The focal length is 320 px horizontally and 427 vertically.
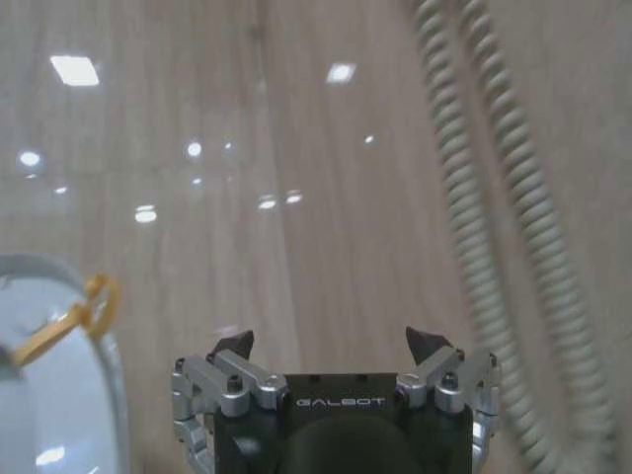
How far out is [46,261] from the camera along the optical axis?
480 millimetres

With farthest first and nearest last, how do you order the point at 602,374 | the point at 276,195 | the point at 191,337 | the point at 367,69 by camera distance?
the point at 276,195 → the point at 191,337 → the point at 367,69 → the point at 602,374

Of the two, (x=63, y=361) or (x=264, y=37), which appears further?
(x=264, y=37)

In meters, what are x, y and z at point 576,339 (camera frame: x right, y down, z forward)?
(0.144, 0.041, 0.178)

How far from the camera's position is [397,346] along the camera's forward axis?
0.37 metres

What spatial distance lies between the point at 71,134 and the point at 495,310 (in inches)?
36.68

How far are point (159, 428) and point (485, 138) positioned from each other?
0.73 m

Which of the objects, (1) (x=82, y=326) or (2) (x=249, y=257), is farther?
(2) (x=249, y=257)

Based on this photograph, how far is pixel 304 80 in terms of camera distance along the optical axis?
60.2 cm

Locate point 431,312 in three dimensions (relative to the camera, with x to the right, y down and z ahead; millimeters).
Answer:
(106, 50, 304)

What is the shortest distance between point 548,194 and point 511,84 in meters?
0.06

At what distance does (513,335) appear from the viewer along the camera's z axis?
0.22 meters

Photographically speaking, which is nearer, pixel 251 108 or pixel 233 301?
pixel 233 301

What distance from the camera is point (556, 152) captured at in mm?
177

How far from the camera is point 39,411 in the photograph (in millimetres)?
388

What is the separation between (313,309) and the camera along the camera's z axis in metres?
0.66

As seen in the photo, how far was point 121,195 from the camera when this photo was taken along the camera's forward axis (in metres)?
0.77

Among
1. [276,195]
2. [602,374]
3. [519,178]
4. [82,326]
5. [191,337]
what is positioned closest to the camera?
[602,374]

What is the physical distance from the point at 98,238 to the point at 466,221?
2.591ft

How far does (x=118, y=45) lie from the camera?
2.763 ft

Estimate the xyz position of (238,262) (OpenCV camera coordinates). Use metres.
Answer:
(-0.202, 0.037, 0.796)

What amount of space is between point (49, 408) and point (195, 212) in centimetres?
46.2

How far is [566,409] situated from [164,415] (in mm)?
719
